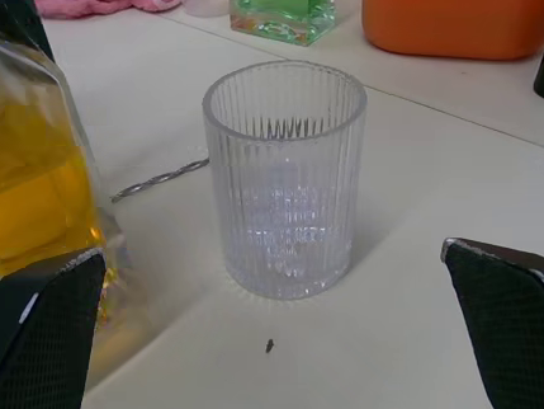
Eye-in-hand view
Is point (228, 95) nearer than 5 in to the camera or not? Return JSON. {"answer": false}
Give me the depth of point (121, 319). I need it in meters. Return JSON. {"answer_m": 0.233}
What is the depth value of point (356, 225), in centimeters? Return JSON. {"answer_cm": 27.8}
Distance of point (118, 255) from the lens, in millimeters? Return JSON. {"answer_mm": 194}
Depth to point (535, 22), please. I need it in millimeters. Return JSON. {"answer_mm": 393}
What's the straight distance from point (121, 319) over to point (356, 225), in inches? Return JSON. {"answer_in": 5.3}
